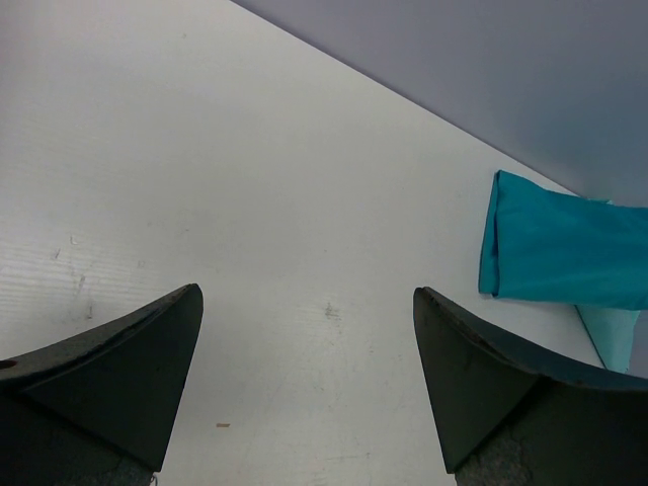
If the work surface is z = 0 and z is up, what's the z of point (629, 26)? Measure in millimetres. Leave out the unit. 197
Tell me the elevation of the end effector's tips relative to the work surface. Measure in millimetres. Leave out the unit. 173
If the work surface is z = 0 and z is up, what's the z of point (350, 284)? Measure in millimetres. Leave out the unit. 0
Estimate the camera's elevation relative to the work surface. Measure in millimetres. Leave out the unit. 300
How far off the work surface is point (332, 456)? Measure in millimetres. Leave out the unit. 0
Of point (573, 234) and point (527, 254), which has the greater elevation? point (573, 234)
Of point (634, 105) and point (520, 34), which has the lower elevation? point (520, 34)
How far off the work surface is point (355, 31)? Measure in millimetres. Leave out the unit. 40
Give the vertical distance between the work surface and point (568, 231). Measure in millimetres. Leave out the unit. 51
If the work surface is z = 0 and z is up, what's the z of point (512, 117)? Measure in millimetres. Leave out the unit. 56
